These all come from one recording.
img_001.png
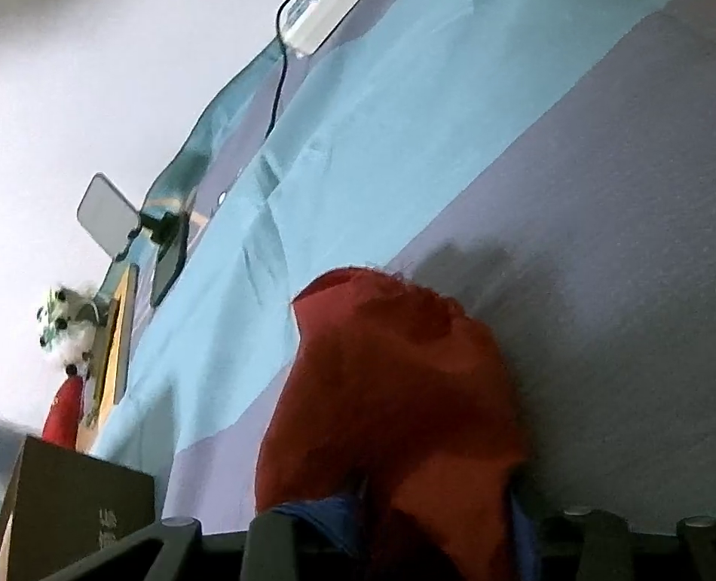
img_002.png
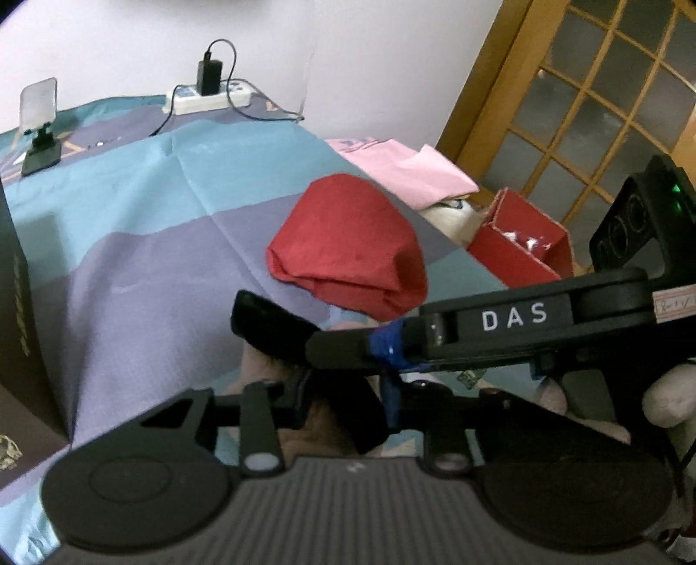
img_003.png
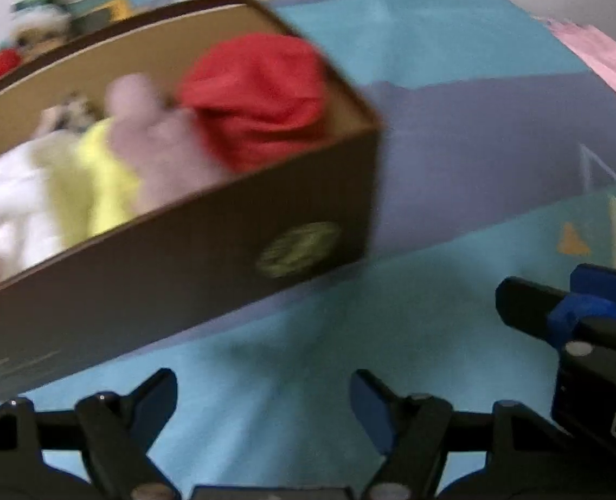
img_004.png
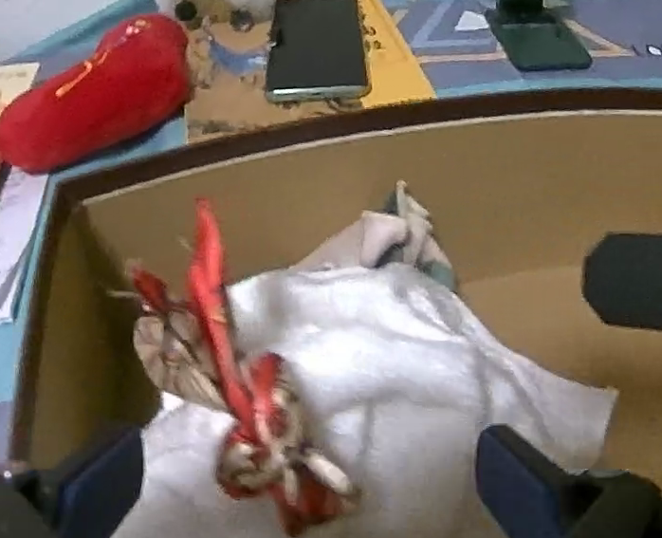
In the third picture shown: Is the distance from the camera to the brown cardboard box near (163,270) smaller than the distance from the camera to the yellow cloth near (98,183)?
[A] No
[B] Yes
B

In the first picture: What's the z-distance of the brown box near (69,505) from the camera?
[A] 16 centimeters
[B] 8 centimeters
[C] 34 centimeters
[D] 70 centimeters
C

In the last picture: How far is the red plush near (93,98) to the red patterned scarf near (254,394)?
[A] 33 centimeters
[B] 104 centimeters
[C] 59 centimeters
A

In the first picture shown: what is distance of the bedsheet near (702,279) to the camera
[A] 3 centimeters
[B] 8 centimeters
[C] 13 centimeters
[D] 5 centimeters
C

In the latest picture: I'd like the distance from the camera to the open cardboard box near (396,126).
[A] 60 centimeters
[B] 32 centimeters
B

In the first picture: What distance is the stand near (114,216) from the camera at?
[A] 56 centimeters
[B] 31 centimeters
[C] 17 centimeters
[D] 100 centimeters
A

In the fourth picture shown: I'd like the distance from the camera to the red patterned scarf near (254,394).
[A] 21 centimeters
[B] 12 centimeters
A

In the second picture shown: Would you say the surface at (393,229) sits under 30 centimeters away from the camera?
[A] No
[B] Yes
B

